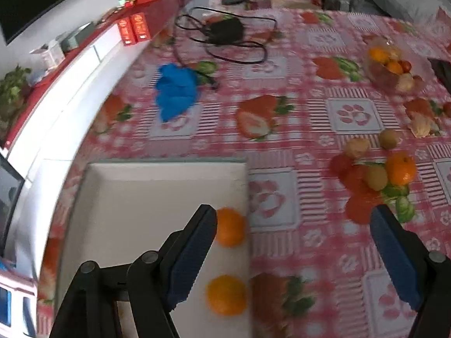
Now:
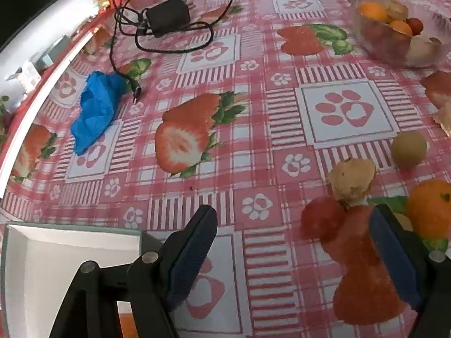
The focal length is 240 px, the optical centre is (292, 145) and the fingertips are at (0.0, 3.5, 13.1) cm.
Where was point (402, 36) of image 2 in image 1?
[393, 74]
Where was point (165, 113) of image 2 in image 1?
[239, 103]
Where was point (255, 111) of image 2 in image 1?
[301, 110]
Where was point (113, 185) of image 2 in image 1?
[201, 142]
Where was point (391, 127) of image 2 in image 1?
[380, 128]
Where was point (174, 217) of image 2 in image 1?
[253, 161]
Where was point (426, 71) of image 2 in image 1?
[409, 97]
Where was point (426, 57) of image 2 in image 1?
[409, 89]
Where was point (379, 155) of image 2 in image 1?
[372, 141]
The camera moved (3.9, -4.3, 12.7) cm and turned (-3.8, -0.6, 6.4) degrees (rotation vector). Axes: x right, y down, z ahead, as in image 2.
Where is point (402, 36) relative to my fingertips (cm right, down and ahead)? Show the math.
In image 1: (393, 74)
Lens distortion: too large to triangulate
Estimated depth ≈ 18.8 cm
Right of the camera ≈ 10.2 cm
Down from the camera ≈ -10.1 cm
From the fingertips = (right, down, depth) − fingertips = (10.2, -10.1, 18.8) − (0.0, 3.5, 13.1) = (10.2, -13.6, 5.7) cm
Would the fingertips close on that exact spot? no
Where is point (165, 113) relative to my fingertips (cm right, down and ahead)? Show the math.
In image 1: (239, 103)
Lens distortion: too large to triangulate
Estimated depth ≈ 20.0 cm
Right of the camera ≈ -11.8 cm
Down from the camera ≈ -3.0 cm
From the fingertips = (right, down, depth) − fingertips = (-11.8, -3.0, 20.0) − (0.0, 3.5, 13.1) = (-11.8, -6.5, 6.9) cm
Would the fingertips close on that exact spot? no
